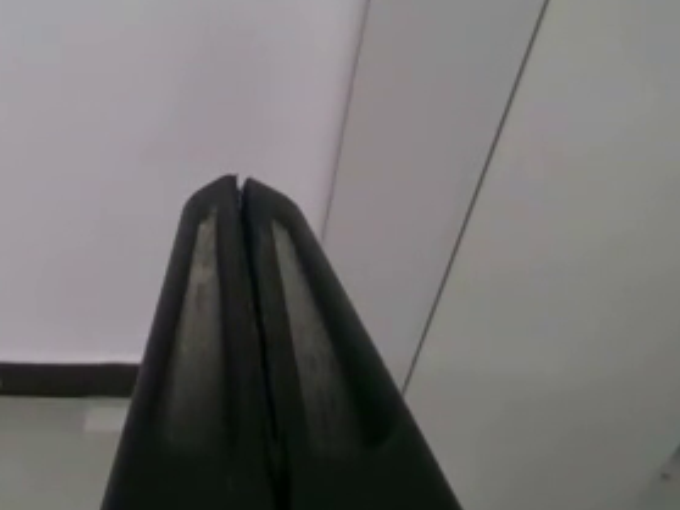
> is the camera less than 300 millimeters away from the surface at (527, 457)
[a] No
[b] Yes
a
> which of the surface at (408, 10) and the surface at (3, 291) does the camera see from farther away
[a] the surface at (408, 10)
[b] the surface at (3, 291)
b
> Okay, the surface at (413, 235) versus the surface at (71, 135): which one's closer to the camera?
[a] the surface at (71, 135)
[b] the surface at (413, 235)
b
